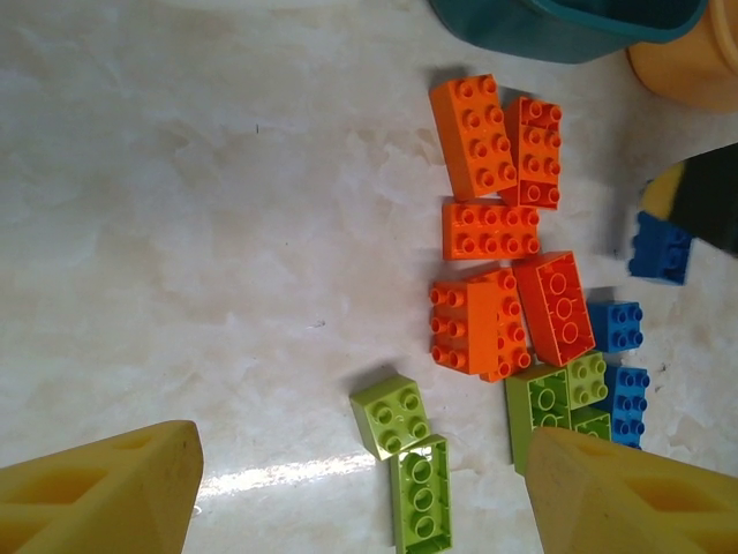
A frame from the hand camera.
Is the square green lego at pixel (388, 409) farther right than the robot hand? Write 1 for yes and 0 for no. 1
Could you check whether the orange brick at pixel (467, 112) is right or left of the gripper in this image? Right
To reach the square green lego at pixel (388, 409), which vertical direction in the picture must the orange brick at pixel (467, 112) travel? Down
